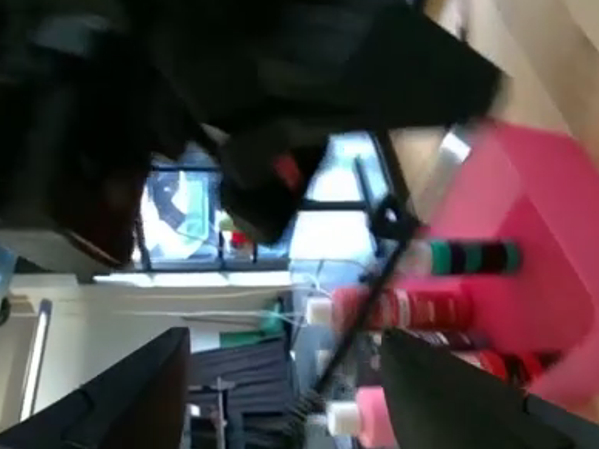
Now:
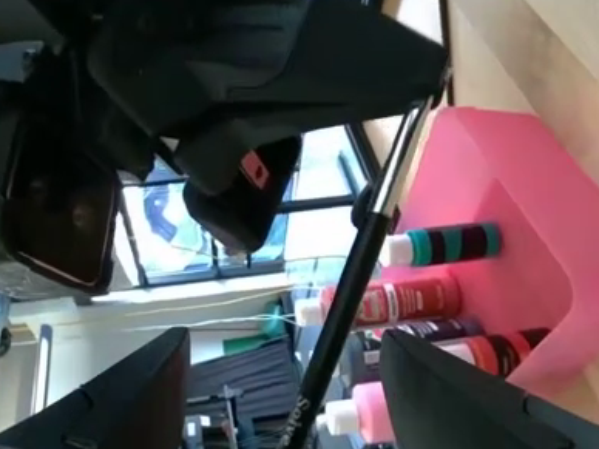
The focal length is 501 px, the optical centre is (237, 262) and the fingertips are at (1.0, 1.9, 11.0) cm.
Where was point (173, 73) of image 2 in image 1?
[235, 65]
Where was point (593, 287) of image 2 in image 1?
out of view
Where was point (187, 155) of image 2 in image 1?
[232, 146]
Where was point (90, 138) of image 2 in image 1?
[142, 119]
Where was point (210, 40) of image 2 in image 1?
[273, 37]
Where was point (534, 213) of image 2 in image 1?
[562, 233]
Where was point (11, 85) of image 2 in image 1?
[71, 58]
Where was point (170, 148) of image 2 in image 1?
[211, 137]
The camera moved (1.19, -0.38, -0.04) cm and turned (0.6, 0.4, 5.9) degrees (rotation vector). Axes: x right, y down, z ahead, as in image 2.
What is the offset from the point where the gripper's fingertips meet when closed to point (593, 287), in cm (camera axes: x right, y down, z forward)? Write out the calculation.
Same point in image 1: out of view, so can't triangulate
Estimated depth ≈ 26.5 cm
Right of the camera ≈ 19.1 cm
Down from the camera ≈ 1.3 cm
From the fingertips = (right, down, depth) - fingertips = (19.1, 1.3, 26.5) - (1.0, 1.9, 11.0) = (18.1, -0.6, 15.5) cm
Between the fingers? no
